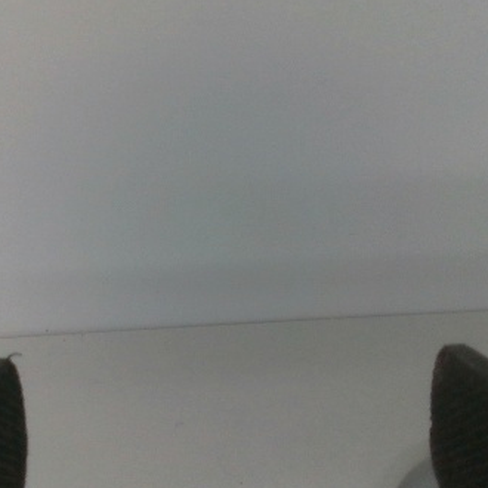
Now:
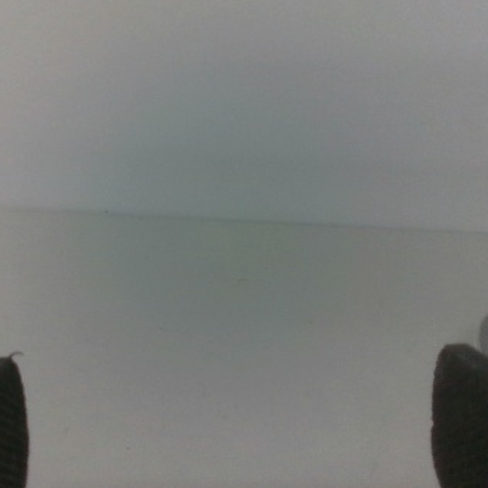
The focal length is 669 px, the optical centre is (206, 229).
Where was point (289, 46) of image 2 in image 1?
[219, 187]
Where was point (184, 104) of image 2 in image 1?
[119, 243]
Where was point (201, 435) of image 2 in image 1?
out of view
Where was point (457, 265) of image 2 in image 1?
[389, 373]
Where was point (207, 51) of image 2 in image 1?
[138, 199]
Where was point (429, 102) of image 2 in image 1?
[362, 218]
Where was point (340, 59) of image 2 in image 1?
[272, 193]
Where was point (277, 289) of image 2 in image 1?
[219, 435]
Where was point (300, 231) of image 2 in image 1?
[243, 339]
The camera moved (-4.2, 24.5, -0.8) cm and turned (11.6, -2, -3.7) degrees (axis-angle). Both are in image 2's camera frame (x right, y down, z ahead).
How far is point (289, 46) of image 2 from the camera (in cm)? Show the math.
In image 1: (219, 187)
Lens distortion: small
With the camera's turn undone = (219, 187) rotated by (-11.6, 2, 3.7) degrees = (241, 325)
Disparity in y = 325 − 46 = 279 px
Pixels from centre = 325 − 229 = 96 px
Depth = (focal length × move down − pixels from centre × move ahead) / disparity = (669 × 24.5 − 96 × (-0.8)) / 279 = (16390.5 − (-76.8)) / 279 = 16467.3 / 279 = 59.0 cm
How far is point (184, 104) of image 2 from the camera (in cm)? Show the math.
In image 1: (119, 243)
Lens distortion: small
With the camera's turn undone = (119, 243) rotated by (-11.6, 2, 3.7) degrees = (136, 375)
Disparity in y = 375 − 104 = 271 px
Pixels from centre = 375 − 229 = 146 px
Depth = (focal length × move down − pixels from centre × move ahead) / disparity = (669 × 24.5 − 146 × (-0.8)) / 271 = (16390.5 − (-116.8)) / 271 = 16507.3 / 271 = 60.9 cm
